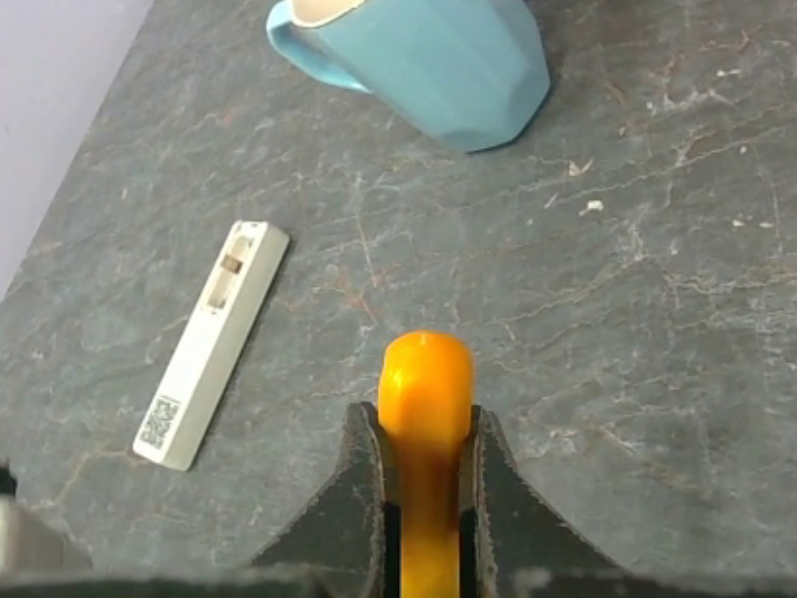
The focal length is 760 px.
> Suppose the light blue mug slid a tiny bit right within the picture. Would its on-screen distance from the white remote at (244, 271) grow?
Yes.
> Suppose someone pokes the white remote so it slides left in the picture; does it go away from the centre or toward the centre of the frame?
Away from the centre.
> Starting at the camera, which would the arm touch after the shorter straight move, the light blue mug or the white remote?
The light blue mug.
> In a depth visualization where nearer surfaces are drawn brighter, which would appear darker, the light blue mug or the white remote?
The white remote.
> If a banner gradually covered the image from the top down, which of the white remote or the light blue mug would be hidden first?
The light blue mug.
